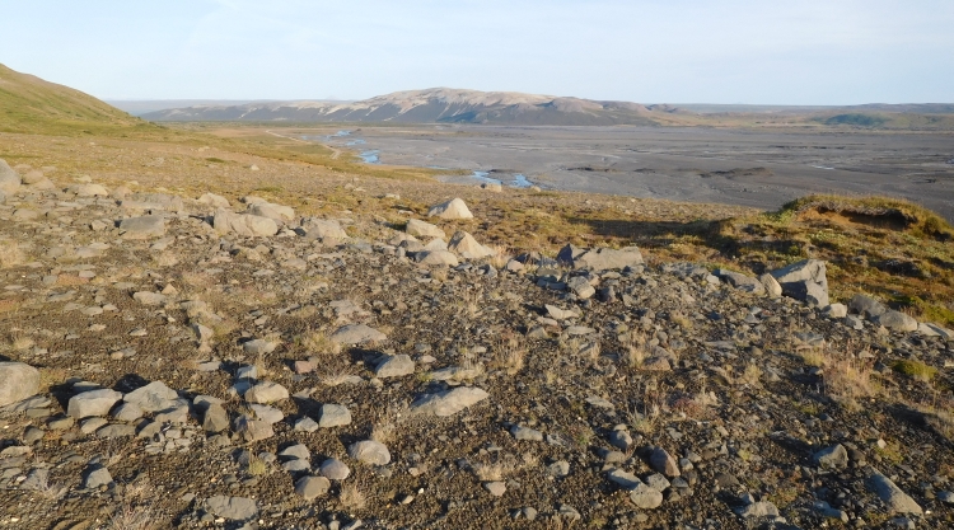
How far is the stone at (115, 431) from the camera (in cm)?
566.4
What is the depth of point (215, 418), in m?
5.980
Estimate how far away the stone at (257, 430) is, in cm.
593.4
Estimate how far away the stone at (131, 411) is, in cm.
593.4
